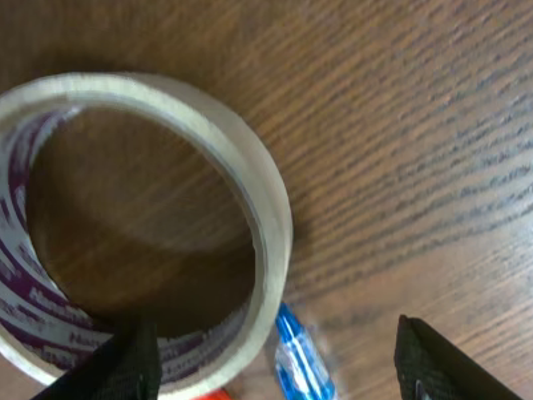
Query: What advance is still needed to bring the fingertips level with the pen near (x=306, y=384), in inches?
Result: 0.8 in
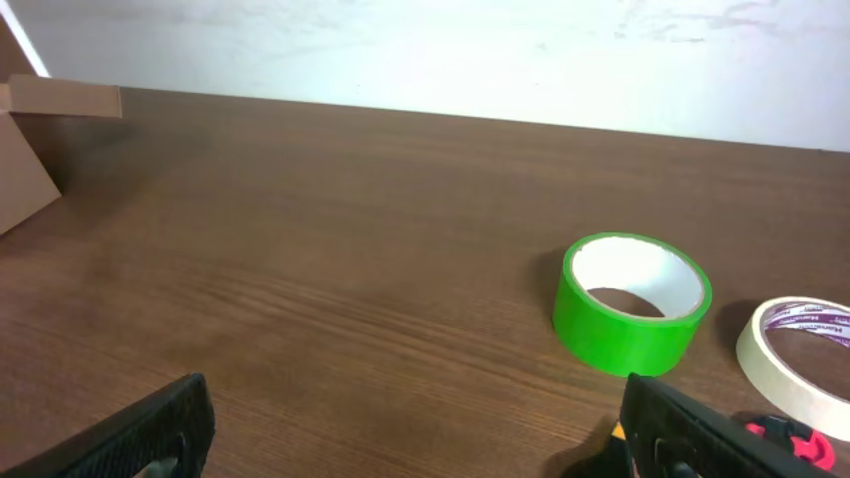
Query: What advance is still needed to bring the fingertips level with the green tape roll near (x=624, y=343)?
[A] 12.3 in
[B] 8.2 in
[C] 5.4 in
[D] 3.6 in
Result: [C]
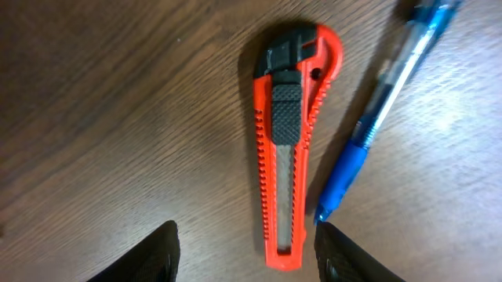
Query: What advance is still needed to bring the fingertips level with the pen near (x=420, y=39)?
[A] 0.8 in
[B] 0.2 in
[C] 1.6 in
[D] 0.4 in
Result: [C]
